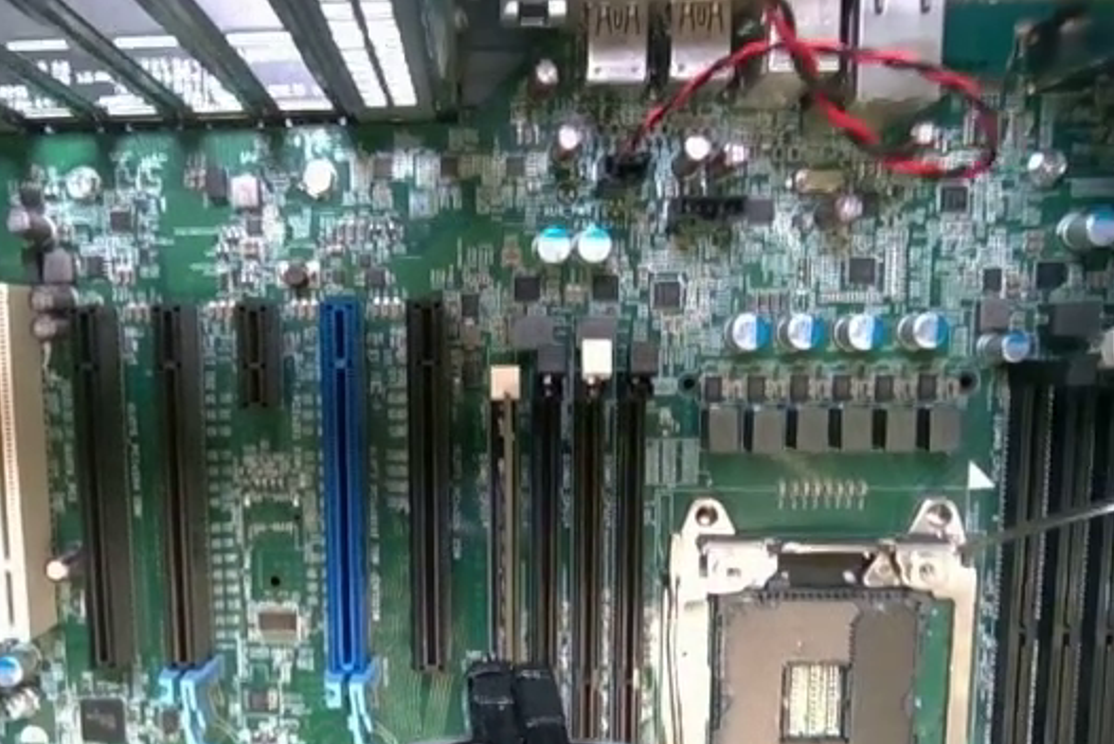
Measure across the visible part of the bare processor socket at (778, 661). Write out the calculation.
Actual size ≈ 7.7 cm
Opposite edges: (659, 657), (970, 668)
Size in the image = √((970 − 659)² + (668 − 657)²) = 311 px
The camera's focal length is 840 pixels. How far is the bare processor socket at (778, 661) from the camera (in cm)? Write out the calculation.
Depth = focal length × actual size / size in the image = 840 × 7.7 / 311 = 20.8 cm
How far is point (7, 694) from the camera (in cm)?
21.7
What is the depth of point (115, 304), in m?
0.21
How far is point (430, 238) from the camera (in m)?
0.20
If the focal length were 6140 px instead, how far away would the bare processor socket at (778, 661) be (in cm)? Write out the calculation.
Depth = focal length × actual size / size in the image = 6140 × 7.7 / 311 = 152.0 cm
